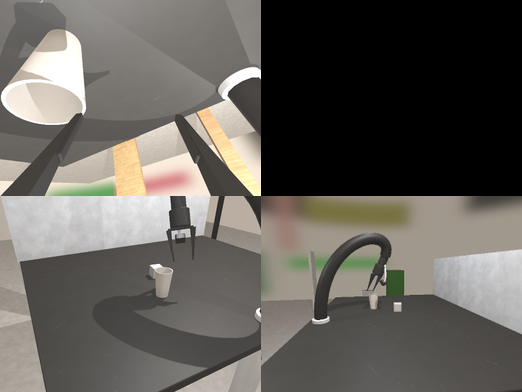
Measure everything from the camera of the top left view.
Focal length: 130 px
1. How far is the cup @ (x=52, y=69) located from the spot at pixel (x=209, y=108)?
244.0 cm.
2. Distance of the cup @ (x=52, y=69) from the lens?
11.2 cm.
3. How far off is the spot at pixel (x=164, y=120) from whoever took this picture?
41.9 cm.
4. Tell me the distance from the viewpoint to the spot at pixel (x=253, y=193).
92.9 cm.
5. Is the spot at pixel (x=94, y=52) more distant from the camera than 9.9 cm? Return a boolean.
True
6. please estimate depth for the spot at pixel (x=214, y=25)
20.8 cm.
